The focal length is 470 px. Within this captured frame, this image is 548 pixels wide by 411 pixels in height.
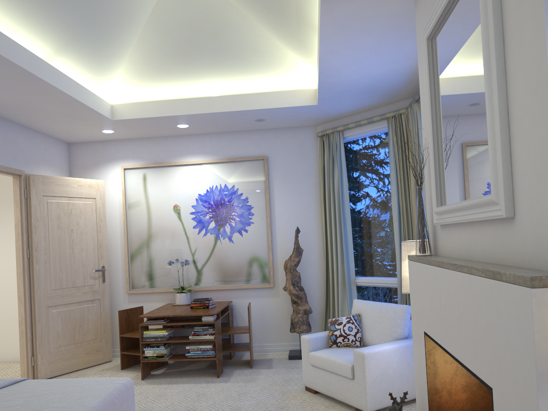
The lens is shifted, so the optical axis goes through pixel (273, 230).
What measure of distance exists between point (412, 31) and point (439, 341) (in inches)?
77.2

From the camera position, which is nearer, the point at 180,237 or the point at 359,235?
the point at 359,235

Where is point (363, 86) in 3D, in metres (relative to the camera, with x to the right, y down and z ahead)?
(0.75, -1.21, 3.97)

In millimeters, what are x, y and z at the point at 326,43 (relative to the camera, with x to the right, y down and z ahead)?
(336, -1208, 3056)

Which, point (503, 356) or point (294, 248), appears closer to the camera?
point (503, 356)

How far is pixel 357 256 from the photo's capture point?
197 inches

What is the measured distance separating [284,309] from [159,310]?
136cm

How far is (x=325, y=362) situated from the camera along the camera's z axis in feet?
11.9

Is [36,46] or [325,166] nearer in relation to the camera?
[36,46]

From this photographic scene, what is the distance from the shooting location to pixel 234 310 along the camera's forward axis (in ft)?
17.4

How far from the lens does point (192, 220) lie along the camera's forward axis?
5.36 metres

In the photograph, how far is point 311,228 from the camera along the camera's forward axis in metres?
5.26

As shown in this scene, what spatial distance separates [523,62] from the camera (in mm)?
1307

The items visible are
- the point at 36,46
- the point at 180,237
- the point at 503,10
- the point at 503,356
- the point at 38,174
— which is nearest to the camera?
the point at 503,356

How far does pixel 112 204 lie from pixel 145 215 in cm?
42

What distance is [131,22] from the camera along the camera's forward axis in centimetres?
388

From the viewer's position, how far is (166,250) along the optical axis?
17.7 ft

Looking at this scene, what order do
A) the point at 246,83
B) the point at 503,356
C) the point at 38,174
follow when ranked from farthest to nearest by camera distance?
1. the point at 38,174
2. the point at 246,83
3. the point at 503,356

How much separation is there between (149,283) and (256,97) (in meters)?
2.42

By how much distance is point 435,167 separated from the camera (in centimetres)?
218

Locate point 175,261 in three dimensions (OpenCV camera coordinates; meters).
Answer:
(-1.11, 0.35, 5.37)

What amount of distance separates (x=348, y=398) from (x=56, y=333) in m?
3.04

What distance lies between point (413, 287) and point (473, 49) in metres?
1.23
